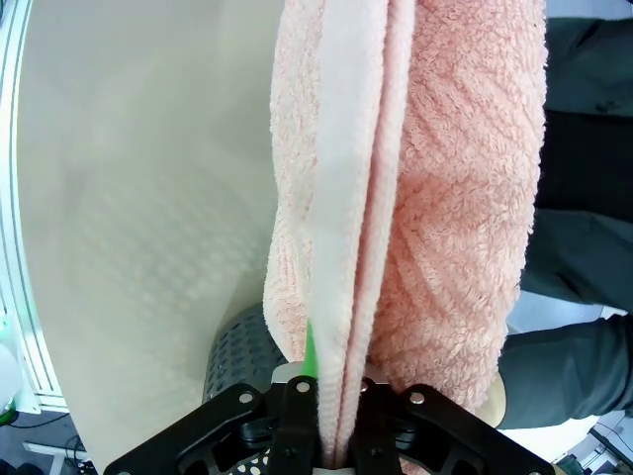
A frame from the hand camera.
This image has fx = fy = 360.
Comparing the point at x=54, y=40 and the point at x=26, y=214, the more distant object is the point at x=26, y=214.
Comparing the point at x=595, y=244 and the point at x=82, y=259, the more distant object is the point at x=82, y=259.
Comparing the point at x=234, y=113 and the point at x=147, y=376, the more distant object is the point at x=147, y=376.
From the viewpoint of this photo, the point at x=78, y=311 is 15.6 inches away.
